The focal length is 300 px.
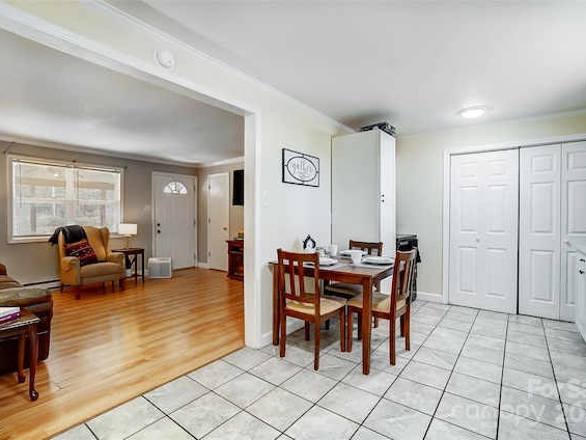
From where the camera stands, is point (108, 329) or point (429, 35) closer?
point (429, 35)

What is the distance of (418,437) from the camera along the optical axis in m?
1.58

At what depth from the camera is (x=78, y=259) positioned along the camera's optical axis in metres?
4.69

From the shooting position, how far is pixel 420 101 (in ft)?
9.98

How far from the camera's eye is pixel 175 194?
681 centimetres

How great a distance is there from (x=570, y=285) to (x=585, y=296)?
96cm

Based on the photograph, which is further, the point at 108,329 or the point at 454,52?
the point at 108,329

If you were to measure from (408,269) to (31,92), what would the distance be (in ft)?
12.7

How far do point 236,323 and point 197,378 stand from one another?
1159 mm

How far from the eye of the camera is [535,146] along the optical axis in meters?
3.42

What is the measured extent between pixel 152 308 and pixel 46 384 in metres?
1.76

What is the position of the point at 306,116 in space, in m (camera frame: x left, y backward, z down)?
(-0.15, -3.31, -1.13)

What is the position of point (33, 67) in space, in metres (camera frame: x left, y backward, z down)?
(2.07, -2.49, -1.22)

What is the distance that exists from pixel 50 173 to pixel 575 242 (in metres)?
7.41

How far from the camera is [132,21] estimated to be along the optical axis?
1830 mm

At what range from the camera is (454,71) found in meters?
2.41

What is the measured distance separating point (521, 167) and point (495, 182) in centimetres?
30

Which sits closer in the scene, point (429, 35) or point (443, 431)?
point (443, 431)

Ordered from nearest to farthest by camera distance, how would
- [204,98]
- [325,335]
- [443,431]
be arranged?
[443,431] → [204,98] → [325,335]

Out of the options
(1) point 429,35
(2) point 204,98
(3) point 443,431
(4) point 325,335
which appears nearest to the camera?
(3) point 443,431

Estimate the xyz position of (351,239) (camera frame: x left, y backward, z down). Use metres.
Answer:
(-0.70, -3.58, 0.23)

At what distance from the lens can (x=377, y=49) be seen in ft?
6.95

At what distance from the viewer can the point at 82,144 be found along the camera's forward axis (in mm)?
5132
